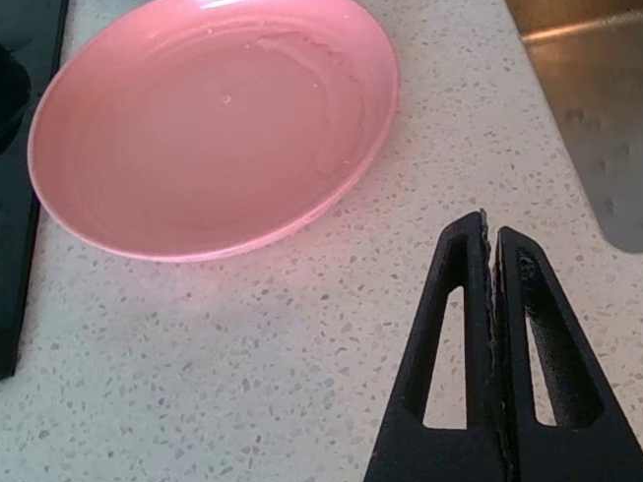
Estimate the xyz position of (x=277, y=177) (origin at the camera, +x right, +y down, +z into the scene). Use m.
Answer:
(-0.022, -0.033, 0.349)

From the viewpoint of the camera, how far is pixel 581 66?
2.037 ft

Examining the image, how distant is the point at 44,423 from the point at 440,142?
236 millimetres

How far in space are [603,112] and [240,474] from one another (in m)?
0.49

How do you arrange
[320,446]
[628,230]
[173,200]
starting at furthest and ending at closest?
[628,230] → [173,200] → [320,446]

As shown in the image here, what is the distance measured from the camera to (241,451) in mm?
279

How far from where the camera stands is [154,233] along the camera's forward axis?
0.34 m

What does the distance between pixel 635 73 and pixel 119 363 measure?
0.55 metres

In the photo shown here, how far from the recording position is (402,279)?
0.30 m

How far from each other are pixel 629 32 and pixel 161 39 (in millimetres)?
477

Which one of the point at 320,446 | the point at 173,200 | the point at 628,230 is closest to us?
the point at 320,446

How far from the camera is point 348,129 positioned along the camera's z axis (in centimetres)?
35.2

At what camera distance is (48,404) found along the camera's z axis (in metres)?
0.31

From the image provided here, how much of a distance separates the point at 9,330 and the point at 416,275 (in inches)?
7.90

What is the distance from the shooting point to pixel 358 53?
372 millimetres

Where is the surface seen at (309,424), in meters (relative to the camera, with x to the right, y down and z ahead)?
(-0.004, 0.080, 0.278)

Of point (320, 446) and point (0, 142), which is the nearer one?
point (320, 446)

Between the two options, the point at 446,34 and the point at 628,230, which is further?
the point at 628,230

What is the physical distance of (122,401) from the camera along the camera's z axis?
305 mm

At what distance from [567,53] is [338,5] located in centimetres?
35.4

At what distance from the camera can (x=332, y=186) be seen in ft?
1.08

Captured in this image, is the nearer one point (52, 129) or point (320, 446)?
point (320, 446)

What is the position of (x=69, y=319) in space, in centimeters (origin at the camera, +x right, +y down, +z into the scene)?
(-12.2, 3.9, 33.6)
